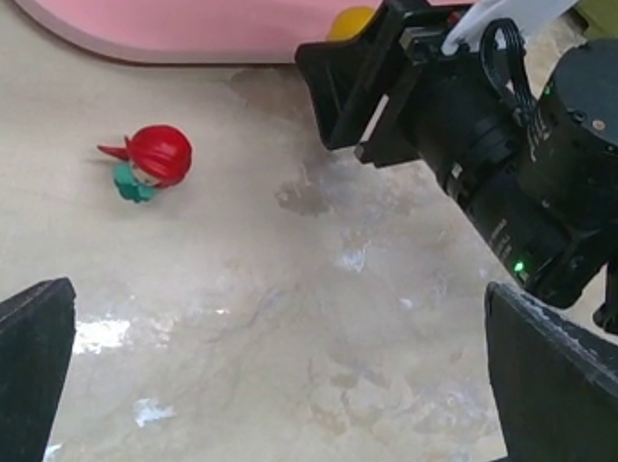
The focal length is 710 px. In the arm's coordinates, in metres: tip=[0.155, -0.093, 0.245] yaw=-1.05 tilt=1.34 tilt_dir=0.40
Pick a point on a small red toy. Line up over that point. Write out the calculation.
Small red toy: at (154, 157)
Spot straight below the gripper: (62, 435)
Error right in the picture ~ 0.017 m
Error up in the picture ~ 0.133 m
Picture right, in the arm's axes = (cos(yaw), sin(yaw)) = (cos(-1.05), sin(-1.05)) = (0.498, -0.867)
Picture up, in the arm's axes = (-sin(yaw), cos(yaw)) = (0.867, 0.498)
Move = error right * picture right + error up * picture up = 0.017 * (0.498, -0.867) + 0.133 * (0.867, 0.498) = (0.124, 0.051) m
Target = tip + move = (0.155, -0.093) + (0.124, 0.051) = (0.279, -0.042) m
Length of the move = sqrt(0.124**2 + 0.051**2) = 0.134 m
Already lined up (within 0.02 m)? 0.134 >= 0.02, so no
